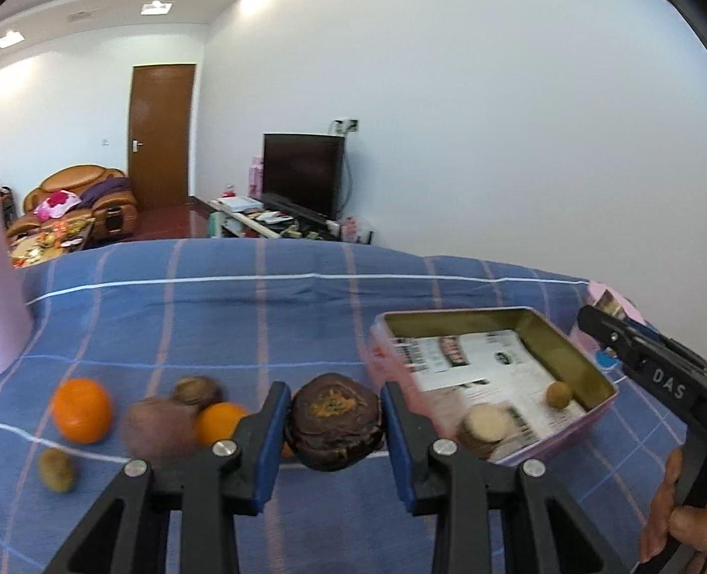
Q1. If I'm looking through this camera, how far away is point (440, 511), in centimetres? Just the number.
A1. 6.0

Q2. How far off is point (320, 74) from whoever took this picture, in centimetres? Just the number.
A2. 156.9

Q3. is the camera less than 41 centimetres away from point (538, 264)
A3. no

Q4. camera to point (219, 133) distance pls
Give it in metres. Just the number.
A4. 2.759

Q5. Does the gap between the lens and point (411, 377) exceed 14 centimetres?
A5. yes

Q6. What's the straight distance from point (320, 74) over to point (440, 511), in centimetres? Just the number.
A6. 206.9

